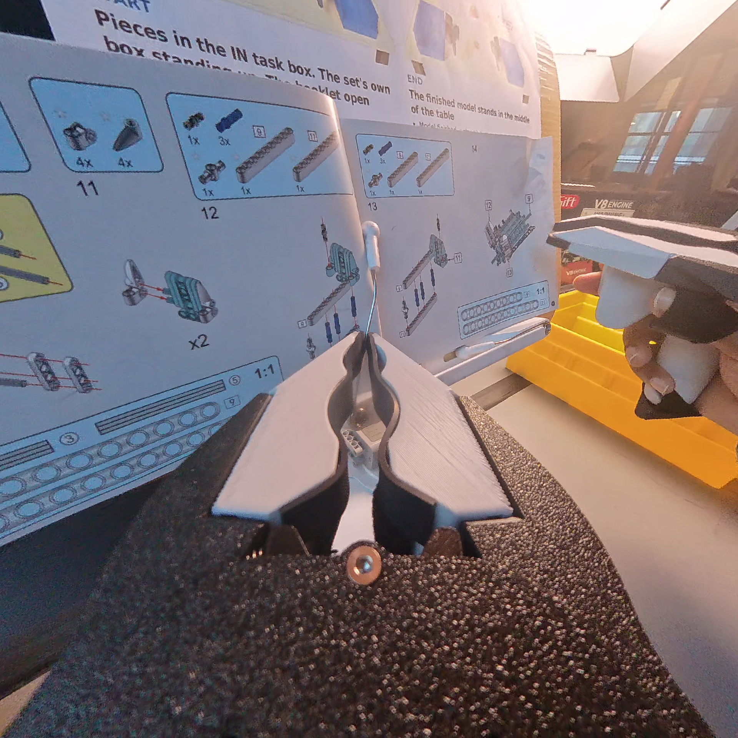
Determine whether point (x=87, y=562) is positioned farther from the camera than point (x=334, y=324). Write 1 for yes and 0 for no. 1
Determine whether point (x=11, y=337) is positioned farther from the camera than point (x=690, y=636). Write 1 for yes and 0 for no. 0
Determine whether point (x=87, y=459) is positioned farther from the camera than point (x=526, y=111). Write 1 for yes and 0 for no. 0
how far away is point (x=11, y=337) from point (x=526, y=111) 31.5 centimetres
